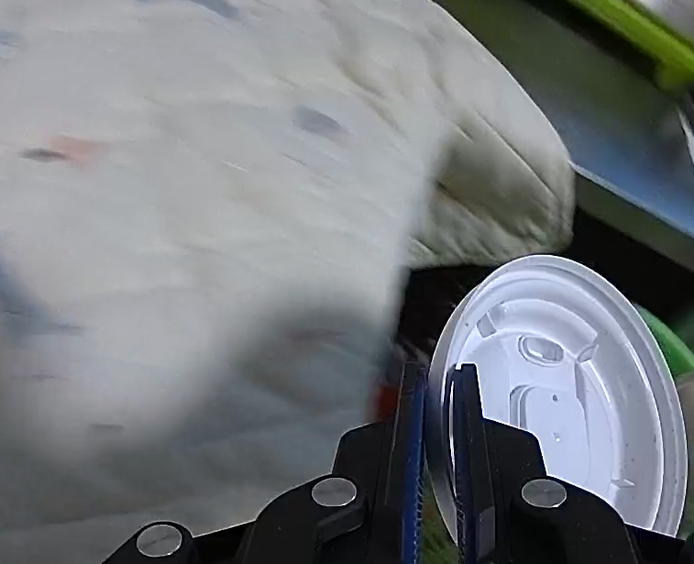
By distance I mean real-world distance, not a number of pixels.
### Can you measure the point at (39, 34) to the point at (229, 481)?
23.5 cm

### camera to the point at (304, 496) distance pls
8.2 cm

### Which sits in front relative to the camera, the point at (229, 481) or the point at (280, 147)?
the point at (229, 481)

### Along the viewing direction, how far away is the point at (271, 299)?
22.0 cm

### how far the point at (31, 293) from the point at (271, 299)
9.4 cm

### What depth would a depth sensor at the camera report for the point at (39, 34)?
24.4 cm

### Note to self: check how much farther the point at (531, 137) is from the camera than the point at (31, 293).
17.3 cm

